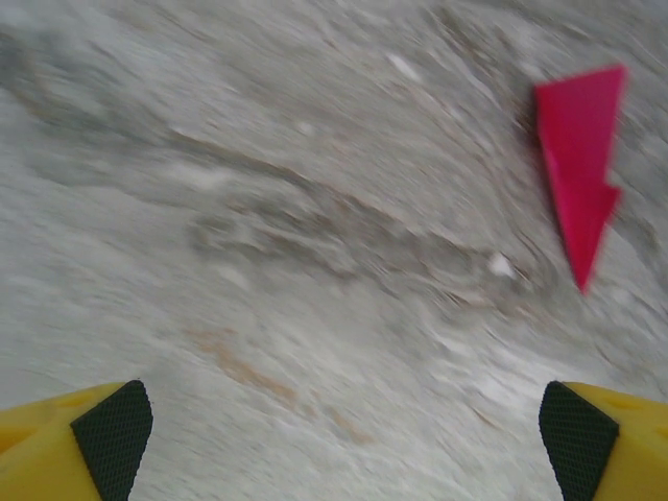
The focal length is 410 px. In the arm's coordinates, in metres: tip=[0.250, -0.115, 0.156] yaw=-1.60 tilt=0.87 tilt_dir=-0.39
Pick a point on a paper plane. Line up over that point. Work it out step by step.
Paper plane: at (578, 106)
Spot straight below the gripper: (241, 401)
Gap right in the image ≈ 0.253 m
Gap up in the image ≈ 0.233 m
Image right, in the arm's axes = (cos(yaw), sin(yaw)) = (cos(-1.60), sin(-1.60)) = (-0.029, -1.000)
Image up, in the arm's axes = (-sin(yaw), cos(yaw)) = (1.000, -0.029)
Move = gap right × image right + gap up × image up = 0.253 × (-0.029, -1.000) + 0.233 × (1.000, -0.029) = (0.226, -0.260) m
New position = tip + move = (0.250, -0.115) + (0.226, -0.260) = (0.476, -0.375) m
Length of the move = √(0.226² + (-0.260)²) = 0.344 m
Lined up to begin with (within 0.02 m)? 0.344 ≥ 0.02, so no
